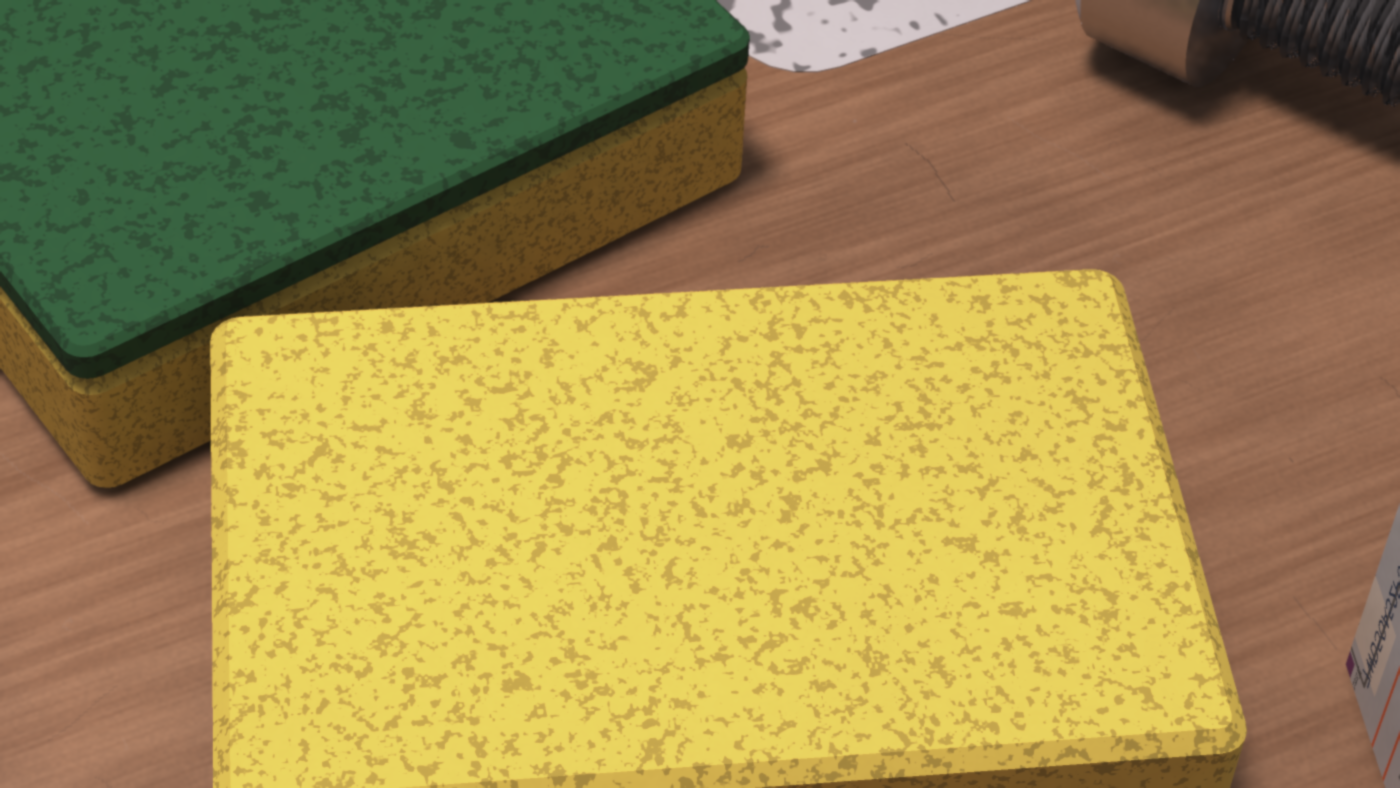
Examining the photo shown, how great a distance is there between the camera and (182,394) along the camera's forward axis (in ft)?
1.25

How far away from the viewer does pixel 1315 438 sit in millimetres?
400

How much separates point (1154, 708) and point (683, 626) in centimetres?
5.3

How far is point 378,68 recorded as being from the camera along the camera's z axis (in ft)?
1.31

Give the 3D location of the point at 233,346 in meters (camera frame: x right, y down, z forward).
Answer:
(-0.057, -0.006, 0.363)

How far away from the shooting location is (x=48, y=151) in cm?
38.7

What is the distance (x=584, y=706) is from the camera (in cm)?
32.9

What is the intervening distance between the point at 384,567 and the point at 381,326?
0.04 meters

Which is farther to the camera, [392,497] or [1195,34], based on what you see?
[1195,34]

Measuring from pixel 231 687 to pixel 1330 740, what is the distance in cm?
13.5

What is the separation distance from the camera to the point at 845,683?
1.092 ft

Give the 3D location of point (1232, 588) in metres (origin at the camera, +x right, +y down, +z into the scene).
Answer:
(0.068, 0.025, 0.383)

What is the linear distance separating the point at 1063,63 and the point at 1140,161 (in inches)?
0.89

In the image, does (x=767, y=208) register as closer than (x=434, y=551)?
No

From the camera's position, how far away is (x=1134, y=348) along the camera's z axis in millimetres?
369

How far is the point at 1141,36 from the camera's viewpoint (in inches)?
16.90

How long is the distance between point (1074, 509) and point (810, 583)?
0.03 m

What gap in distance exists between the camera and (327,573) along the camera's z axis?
0.34 m

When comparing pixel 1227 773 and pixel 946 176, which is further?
pixel 946 176

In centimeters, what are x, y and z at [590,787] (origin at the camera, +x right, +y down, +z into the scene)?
(-1.2, 4.3, 32.4)
